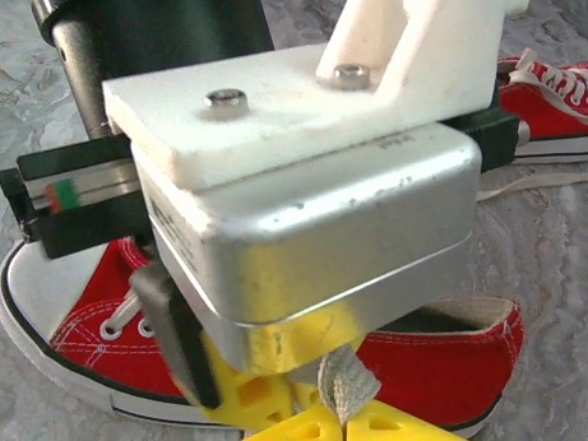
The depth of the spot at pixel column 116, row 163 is 113 millimetres.
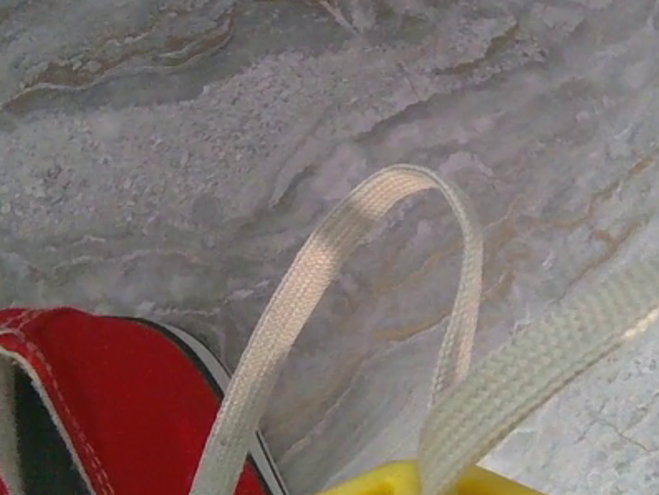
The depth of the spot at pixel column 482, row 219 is 227 millimetres.
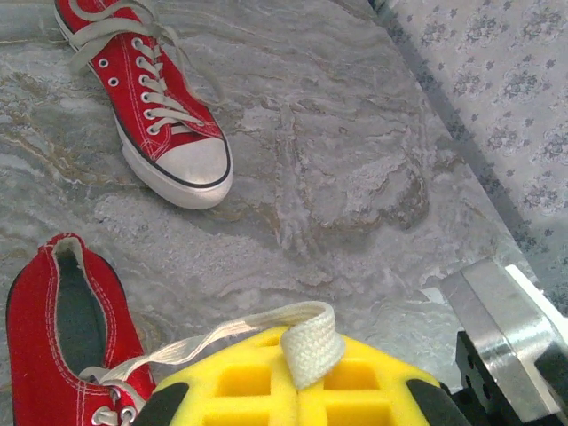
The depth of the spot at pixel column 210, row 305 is 293 millimetres.
